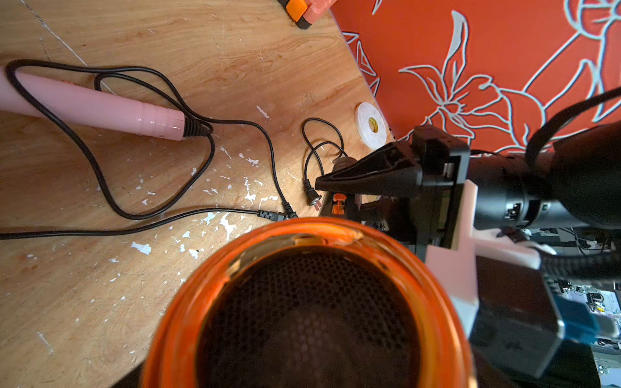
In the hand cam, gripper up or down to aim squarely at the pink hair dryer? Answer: up
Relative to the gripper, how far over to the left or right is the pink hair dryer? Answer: 21.4 centimeters left
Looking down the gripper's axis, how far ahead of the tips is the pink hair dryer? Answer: 14.9 centimeters
